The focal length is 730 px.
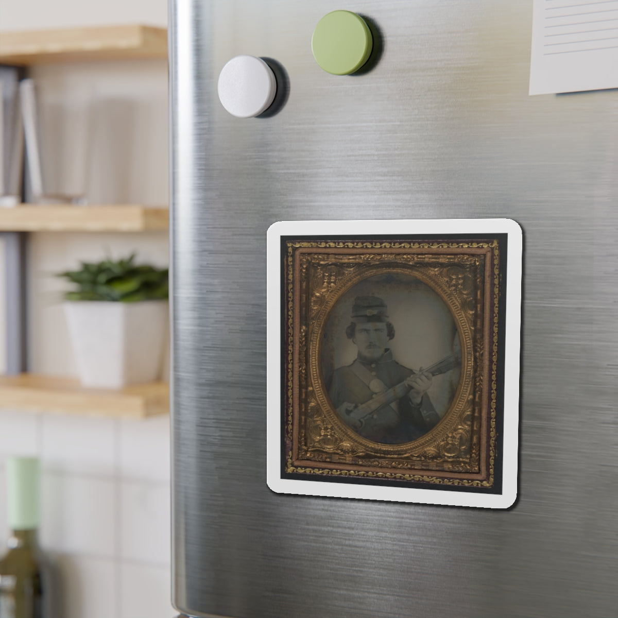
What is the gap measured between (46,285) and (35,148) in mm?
259

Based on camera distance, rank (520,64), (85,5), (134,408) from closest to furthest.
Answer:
(520,64), (134,408), (85,5)

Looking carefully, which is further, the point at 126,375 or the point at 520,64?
the point at 126,375

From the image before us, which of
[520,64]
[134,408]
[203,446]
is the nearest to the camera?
[520,64]

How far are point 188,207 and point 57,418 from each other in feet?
2.83

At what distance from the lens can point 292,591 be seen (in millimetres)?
537

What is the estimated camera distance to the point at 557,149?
47 cm

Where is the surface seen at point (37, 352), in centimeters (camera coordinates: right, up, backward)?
(-48, -8, -129)

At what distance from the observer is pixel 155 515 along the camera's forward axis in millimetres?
1229

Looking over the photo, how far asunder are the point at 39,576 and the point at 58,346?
1.26ft

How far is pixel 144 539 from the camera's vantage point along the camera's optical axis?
124 cm

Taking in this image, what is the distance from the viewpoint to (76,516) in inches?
50.9

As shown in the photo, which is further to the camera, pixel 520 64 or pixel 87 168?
pixel 87 168

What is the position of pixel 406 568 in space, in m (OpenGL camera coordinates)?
(0.07, -0.18, -0.51)

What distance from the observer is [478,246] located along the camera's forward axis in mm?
481

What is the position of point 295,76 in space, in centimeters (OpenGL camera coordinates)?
(-1, 16, -51)

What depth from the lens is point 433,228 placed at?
49 cm

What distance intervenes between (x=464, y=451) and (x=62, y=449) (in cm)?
97

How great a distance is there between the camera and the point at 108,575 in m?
1.27

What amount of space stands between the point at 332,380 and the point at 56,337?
88cm

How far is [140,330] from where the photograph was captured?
1.11m

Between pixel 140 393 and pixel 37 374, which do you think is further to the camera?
pixel 37 374

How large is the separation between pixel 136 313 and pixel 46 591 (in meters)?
0.52
